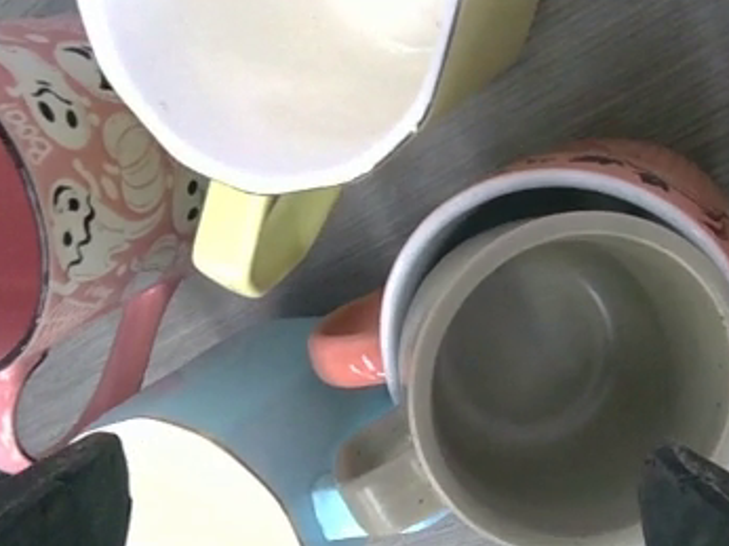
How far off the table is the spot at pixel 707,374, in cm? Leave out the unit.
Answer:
10.1
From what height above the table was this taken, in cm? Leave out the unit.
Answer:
27.9
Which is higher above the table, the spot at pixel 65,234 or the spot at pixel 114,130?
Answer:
spot at pixel 65,234
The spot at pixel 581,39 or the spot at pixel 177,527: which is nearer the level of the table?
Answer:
spot at pixel 581,39
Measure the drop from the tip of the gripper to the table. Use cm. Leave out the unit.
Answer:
15.8
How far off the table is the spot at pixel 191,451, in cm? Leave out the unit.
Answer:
11.0
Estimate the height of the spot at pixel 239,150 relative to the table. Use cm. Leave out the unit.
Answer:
10.8
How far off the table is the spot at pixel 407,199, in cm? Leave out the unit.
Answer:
0.0
